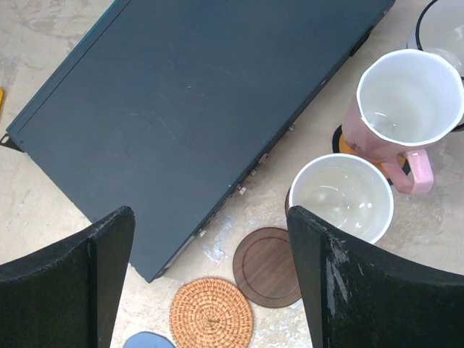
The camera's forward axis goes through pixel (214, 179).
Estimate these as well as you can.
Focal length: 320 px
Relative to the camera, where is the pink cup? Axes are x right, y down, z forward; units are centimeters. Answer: [18.7, -6.5, 30.5]
